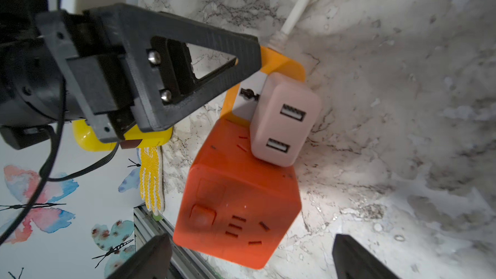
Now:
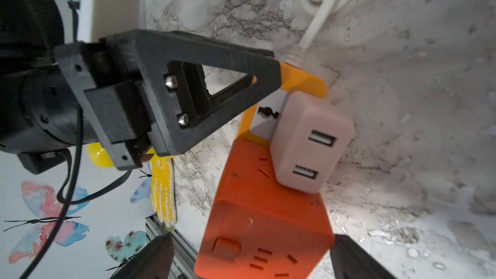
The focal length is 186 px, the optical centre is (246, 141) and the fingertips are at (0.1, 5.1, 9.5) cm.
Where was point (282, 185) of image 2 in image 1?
[258, 158]
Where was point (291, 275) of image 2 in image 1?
[263, 243]
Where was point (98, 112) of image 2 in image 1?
[80, 81]
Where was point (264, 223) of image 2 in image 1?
[237, 191]
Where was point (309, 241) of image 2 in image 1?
[280, 209]
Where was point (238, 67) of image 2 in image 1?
[220, 46]
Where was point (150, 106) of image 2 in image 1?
[133, 80]
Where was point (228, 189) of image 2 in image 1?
[204, 158]
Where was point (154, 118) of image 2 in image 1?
[136, 93]
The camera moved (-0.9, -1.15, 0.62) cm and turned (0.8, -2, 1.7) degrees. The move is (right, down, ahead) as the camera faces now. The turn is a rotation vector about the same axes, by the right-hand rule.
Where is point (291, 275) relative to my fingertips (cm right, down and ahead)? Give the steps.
In image 1: (263, 243)
Lens distortion: small
Without the rotation = (263, 243) rotated by (-0.8, 2, -1.7) degrees = (273, 246)
Shift in y = 246 − 275 = -29 px
Pixels from centre = 246 − 141 = 105 px
Depth = (focal length × move down − pixels from centre × move ahead) / shift = (186 × (-1.15) − 105 × 0.62) / (-29) = (-213.9 − 65.1) / (-29) = -279 / (-29) = 9.6 cm
Right of the camera ≈ 2.3 cm
Down from the camera ≈ 6.5 cm
From the fingertips = (right, down, depth) − fingertips = (2.3, 6.5, 9.6) − (0.1, 5.1, 9.5) = (2.2, 1.4, 0.1) cm
Would closing now pinch that exact spot? maybe
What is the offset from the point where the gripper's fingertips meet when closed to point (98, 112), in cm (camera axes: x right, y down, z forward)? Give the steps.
In image 1: (80, 81)
Lens distortion: small, but non-square pixels can throw off triangulation
Depth ≈ 9.0 cm
Right of the camera = (x − centre x) × depth / focal length = (98 − 246) × 9.0 / 186 = -7.2 cm
Down from the camera = (y − centre y) × depth / focal length = (112 − 141) × 9.0 / 186 = -1.4 cm
From the fingertips = (right, down, depth) − fingertips = (-7.2, -1.4, 9.0) − (0.1, 5.1, 9.5) = (-7.3, -6.5, -0.5) cm
Would closing now pinch that exact spot? no
